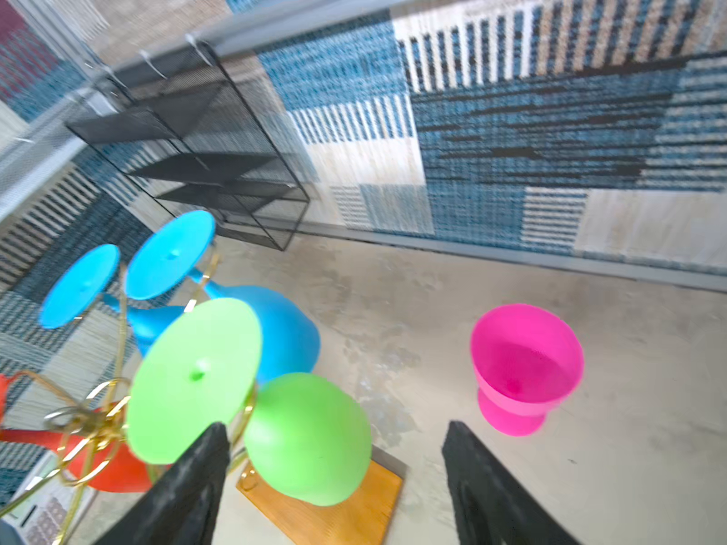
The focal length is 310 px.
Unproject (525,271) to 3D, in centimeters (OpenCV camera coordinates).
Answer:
(24.4, -0.2, 49.4)

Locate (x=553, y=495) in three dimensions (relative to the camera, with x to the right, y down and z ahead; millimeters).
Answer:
(200, 223, 350)

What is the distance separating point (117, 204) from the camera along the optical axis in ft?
2.194

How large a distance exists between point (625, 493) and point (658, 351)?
0.156 metres

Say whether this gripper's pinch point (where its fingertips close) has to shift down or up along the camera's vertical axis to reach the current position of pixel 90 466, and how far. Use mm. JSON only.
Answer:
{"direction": "down", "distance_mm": 57}

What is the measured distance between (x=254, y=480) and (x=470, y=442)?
444 millimetres

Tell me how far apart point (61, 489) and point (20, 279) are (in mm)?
379

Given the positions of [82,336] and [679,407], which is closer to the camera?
[679,407]

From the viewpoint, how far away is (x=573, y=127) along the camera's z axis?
0.363 m

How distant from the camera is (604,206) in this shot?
424 millimetres

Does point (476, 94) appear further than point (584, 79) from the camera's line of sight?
Yes

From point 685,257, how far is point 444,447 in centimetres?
51.6

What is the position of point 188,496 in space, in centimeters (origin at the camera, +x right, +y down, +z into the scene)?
(-4.0, 4.8, 6.7)

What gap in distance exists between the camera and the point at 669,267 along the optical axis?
1.468ft

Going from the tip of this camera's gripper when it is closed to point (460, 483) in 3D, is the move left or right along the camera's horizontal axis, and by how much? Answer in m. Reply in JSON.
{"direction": "right", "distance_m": 0.036}

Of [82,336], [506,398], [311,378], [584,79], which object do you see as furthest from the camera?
[82,336]

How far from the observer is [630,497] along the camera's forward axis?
33.4 cm

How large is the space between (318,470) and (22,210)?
29.37 inches

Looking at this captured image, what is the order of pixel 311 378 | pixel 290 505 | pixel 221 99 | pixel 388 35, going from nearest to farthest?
pixel 311 378, pixel 388 35, pixel 290 505, pixel 221 99

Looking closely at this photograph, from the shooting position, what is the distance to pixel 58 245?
23.09 inches

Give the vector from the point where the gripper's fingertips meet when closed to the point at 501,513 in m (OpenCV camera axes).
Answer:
(0.038, -0.002, -0.027)

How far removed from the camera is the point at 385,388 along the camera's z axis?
46.1cm

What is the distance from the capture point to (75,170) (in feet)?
1.939

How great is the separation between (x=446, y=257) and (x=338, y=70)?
32.3 cm

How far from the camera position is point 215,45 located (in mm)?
386

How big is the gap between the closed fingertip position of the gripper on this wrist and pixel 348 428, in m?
0.138
